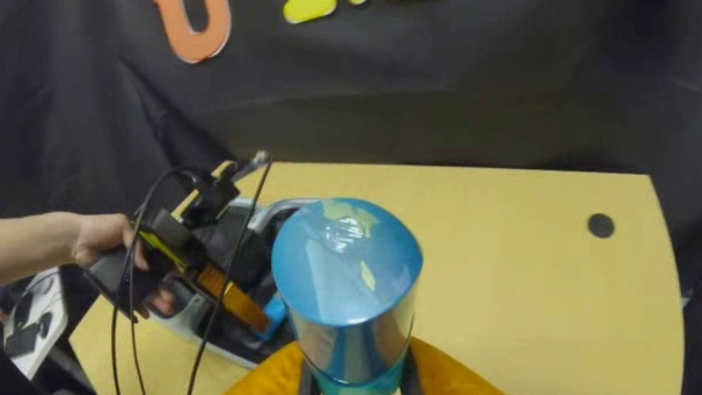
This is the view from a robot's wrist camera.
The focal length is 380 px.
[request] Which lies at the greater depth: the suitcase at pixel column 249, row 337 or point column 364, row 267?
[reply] the suitcase at pixel column 249, row 337
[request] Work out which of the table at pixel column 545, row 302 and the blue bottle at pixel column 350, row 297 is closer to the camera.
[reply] the blue bottle
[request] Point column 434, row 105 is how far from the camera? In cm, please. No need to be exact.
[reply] roughly 68 centimeters
